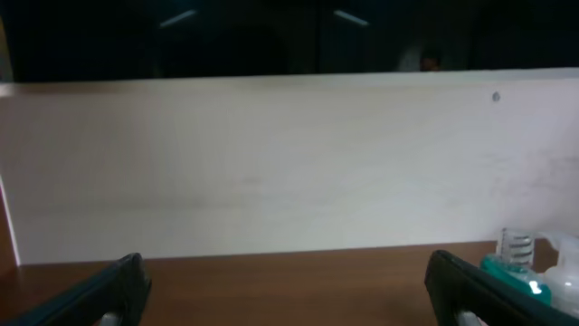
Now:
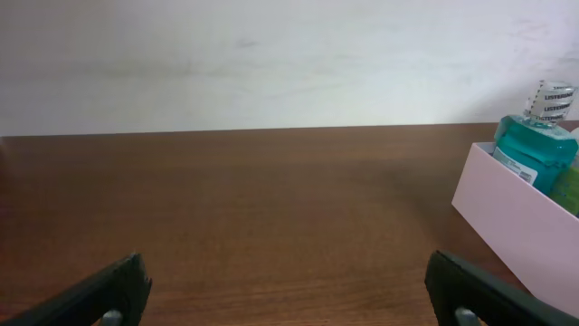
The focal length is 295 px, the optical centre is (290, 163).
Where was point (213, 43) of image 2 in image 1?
[223, 180]
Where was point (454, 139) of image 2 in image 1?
hidden
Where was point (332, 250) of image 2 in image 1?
out of view
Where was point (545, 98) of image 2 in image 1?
[510, 246]
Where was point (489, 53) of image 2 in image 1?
[466, 181]
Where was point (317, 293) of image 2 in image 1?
out of view
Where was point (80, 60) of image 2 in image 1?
[105, 195]
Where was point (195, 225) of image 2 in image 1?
out of view
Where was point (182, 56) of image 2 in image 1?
[195, 191]
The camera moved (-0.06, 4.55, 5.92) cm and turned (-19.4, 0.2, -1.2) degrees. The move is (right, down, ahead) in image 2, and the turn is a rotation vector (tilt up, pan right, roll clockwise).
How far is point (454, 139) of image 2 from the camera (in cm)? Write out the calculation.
In image 1: hidden, so can't triangulate
Depth by eye: about 57.9 cm
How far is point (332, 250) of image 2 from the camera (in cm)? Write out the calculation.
In image 1: out of view, so can't triangulate
Depth by eye: about 33.0 cm
